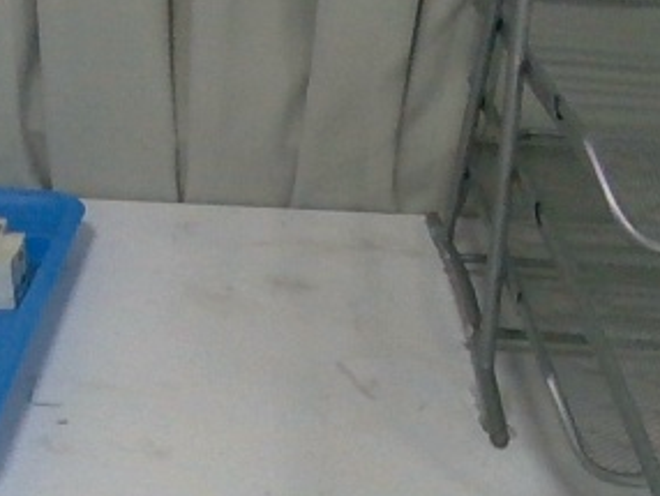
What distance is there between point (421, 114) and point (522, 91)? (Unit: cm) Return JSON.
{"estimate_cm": 18.1}
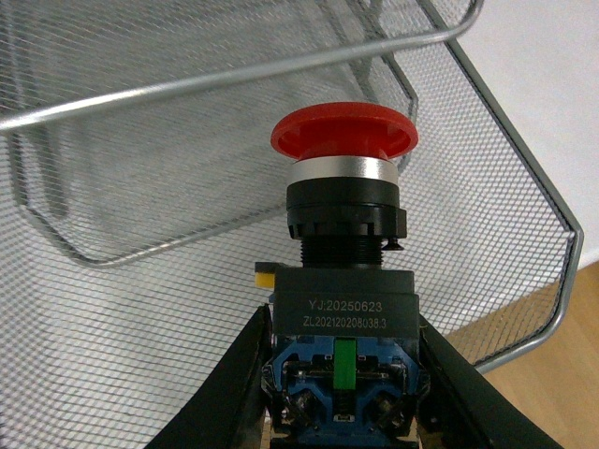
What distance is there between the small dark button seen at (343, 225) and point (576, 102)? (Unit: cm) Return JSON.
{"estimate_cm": 30.0}
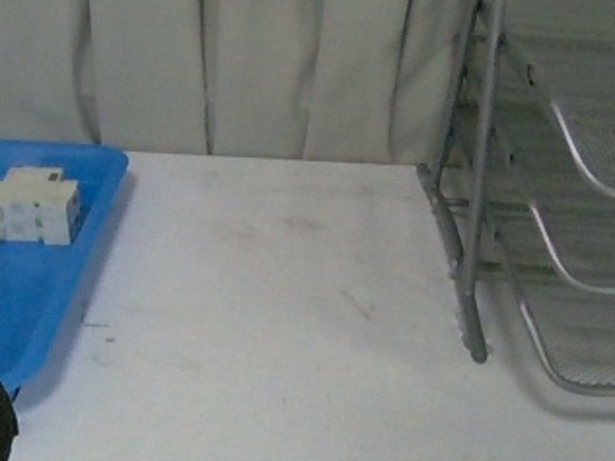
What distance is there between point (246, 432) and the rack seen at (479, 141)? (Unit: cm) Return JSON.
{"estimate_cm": 25.3}
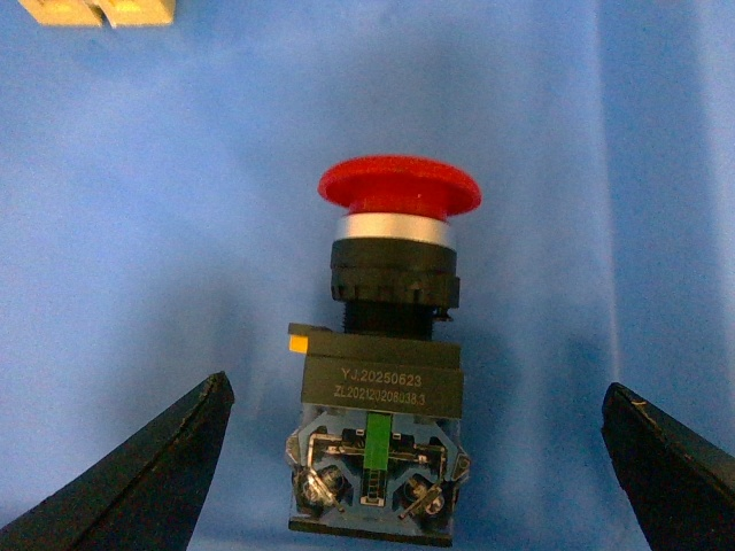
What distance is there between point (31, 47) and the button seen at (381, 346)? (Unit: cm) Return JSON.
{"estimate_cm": 15.0}
